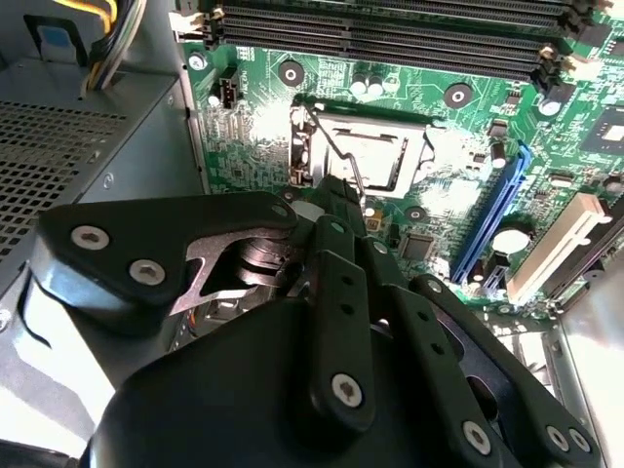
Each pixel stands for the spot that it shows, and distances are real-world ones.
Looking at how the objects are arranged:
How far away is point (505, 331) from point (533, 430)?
216mm

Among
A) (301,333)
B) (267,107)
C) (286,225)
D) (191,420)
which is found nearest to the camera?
(191,420)

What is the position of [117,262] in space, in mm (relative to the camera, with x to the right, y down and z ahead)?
(-36, 6, 71)

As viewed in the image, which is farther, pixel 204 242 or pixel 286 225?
pixel 286 225

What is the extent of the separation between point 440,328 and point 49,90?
200 millimetres

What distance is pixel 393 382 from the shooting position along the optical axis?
0.262 ft

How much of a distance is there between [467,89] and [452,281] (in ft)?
0.423

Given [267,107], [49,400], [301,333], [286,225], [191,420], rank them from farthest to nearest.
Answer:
[267,107] > [49,400] > [286,225] > [301,333] > [191,420]

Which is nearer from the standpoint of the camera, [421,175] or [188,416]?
[188,416]

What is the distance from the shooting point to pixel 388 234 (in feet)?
0.797

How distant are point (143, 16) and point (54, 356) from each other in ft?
0.523

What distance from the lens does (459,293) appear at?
10.93 inches

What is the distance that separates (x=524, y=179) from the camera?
7.28 inches

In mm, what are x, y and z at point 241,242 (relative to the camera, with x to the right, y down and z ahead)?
(-20, 3, 111)

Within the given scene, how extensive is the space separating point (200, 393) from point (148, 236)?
0.036 metres

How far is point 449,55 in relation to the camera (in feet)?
0.499

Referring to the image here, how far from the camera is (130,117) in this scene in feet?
0.551

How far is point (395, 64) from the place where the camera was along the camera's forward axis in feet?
0.536

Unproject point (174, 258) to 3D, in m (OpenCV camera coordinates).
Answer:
(-0.028, 0.005, 0.079)

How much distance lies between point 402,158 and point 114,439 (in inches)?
6.82

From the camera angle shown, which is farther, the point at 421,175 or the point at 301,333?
the point at 421,175

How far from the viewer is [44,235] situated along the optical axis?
0.224 feet

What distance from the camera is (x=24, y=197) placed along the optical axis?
0.436ft
